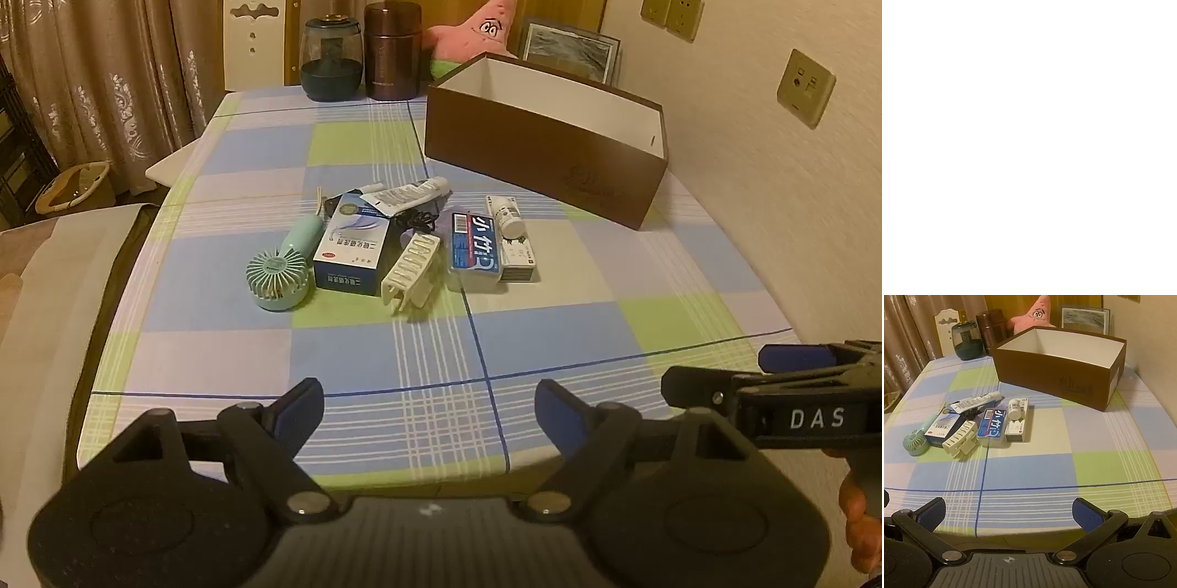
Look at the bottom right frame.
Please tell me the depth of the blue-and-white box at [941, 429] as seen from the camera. Depth: 41.0 cm.
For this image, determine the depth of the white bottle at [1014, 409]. Roughly 40.6 cm.
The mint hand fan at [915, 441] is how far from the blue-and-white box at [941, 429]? Estimated: 7.3 cm.
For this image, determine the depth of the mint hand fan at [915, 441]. Maybe 40.0 cm.
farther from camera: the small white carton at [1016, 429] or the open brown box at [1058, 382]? I'd go with the open brown box.
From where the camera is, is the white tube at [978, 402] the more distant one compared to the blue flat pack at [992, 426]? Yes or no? yes
